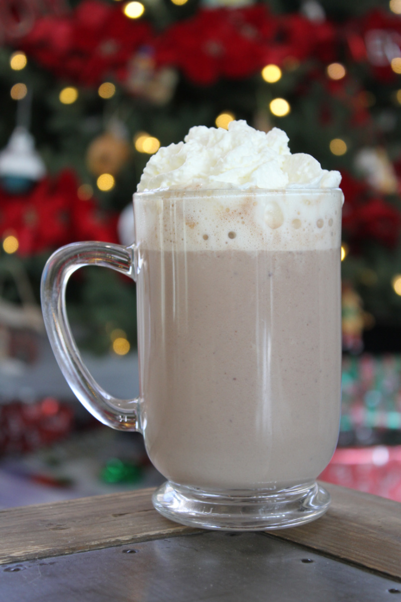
<question>Find the distance between the white whipped cream peak at <233, 162> and the camera. [cm]</question>
<answer>43.7 cm</answer>
<question>From this vantage point, how far off is the foam layer at <238, 219>? [cm]</question>
<answer>42.6 cm</answer>
<question>Camera distance of the creamy beverage at <225, 325>? [cm]</question>
<answer>43.1 cm</answer>
<question>Taking 110 cm as the threshold, is the mug handle at <65, 337> beyond it from the camera? Return a boolean.</question>
<answer>false</answer>
